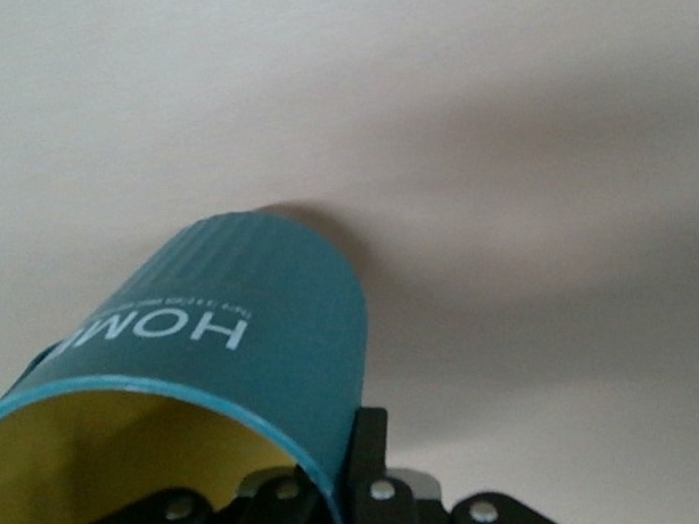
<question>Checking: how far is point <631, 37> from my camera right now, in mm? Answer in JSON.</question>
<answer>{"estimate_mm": 185}</answer>
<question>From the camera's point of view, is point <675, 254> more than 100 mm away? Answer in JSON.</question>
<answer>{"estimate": true}</answer>
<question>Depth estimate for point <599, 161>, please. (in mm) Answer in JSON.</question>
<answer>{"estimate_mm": 199}</answer>
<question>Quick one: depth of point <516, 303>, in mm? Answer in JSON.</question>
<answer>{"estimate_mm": 221}</answer>
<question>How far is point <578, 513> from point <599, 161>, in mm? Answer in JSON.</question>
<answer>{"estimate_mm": 143}</answer>
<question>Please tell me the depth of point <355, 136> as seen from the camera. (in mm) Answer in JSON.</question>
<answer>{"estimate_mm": 210}</answer>
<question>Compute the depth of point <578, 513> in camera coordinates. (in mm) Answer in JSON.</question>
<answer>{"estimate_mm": 247}</answer>
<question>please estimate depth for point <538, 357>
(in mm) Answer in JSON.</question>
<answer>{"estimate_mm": 227}</answer>
